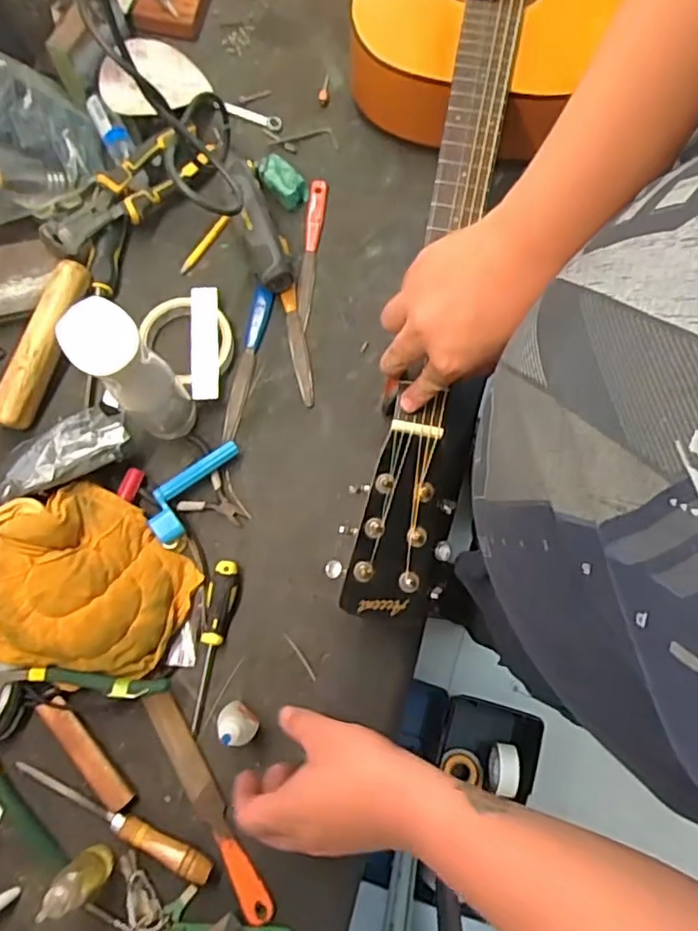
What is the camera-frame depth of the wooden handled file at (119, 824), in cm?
51.3
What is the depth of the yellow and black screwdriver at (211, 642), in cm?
54.9
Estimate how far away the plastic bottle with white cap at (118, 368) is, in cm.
51.8
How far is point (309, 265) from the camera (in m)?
0.65
